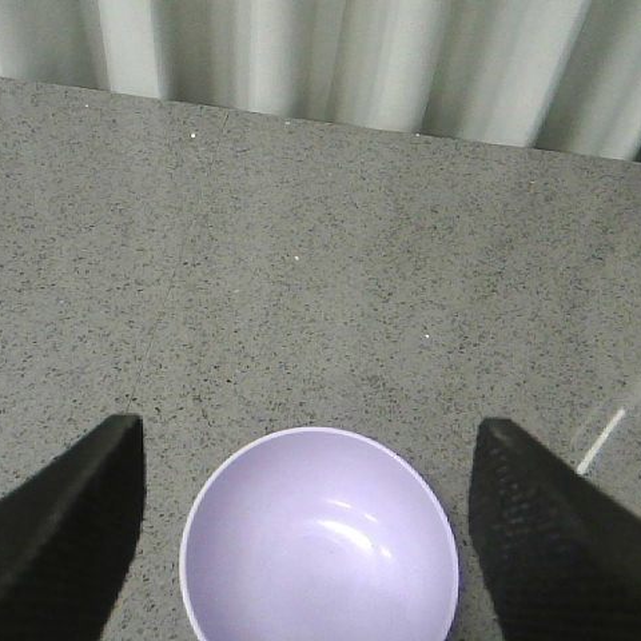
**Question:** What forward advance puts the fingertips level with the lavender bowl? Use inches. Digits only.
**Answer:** 7.5

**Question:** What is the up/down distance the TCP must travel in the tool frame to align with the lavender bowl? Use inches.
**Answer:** down by 7.2

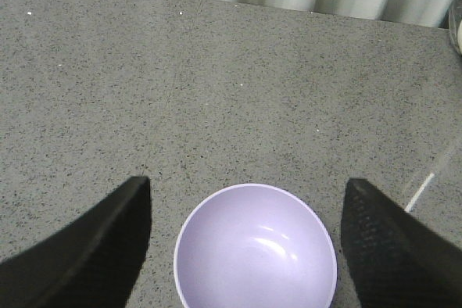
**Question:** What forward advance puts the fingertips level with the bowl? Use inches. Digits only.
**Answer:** 7.5

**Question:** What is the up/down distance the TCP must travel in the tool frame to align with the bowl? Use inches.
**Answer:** down by 7.2

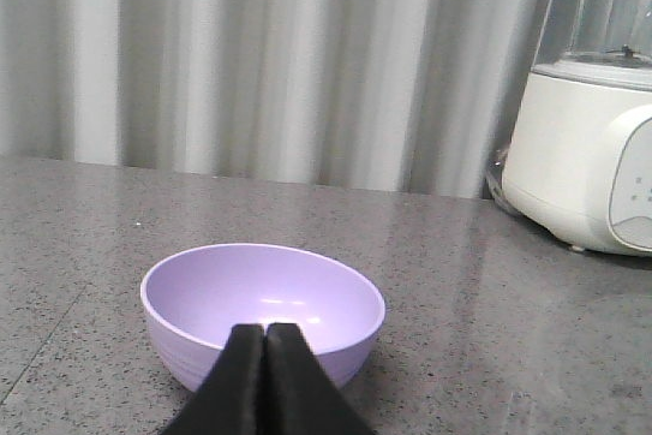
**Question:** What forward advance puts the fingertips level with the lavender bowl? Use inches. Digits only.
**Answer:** 9.1

